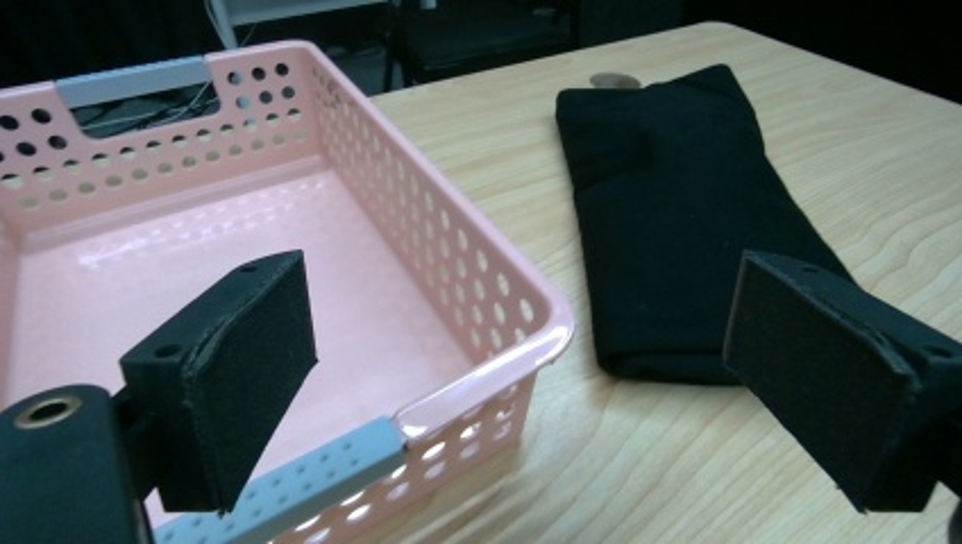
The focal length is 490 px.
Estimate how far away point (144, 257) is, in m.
0.29
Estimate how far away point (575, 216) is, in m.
0.33
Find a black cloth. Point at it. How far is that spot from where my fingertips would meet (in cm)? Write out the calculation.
Where the fingertips would meet: pixel (523, 304), depth ≈ 11.4 cm
Black cloth: pixel (684, 198), depth ≈ 26.5 cm
Forward = object depth - fingertip depth = 26.5 - 11.4 = 15.1 cm
Right of the fingertips ≈ 10.0 cm
Down from the fingertips ≈ -4.8 cm
Distance = sqrt(forward^2 + right^2 + down^2) = sqrt(15.1^2 + 10.0^2 + (-4.8)^2) = 18.7 cm
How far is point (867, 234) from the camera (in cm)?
31.7
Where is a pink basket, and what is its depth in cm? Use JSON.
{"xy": [139, 209], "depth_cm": 32.3}
